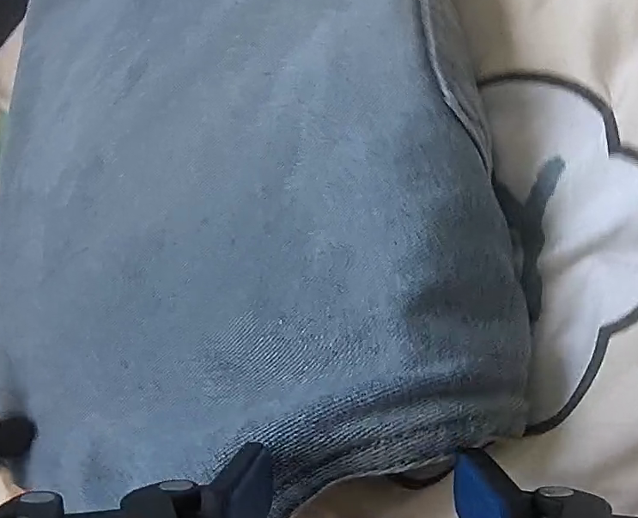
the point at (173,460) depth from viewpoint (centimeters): 19.7
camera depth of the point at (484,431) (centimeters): 15.6
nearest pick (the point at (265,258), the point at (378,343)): point at (378,343)
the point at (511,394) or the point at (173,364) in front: point at (511,394)
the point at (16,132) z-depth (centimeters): 32.1
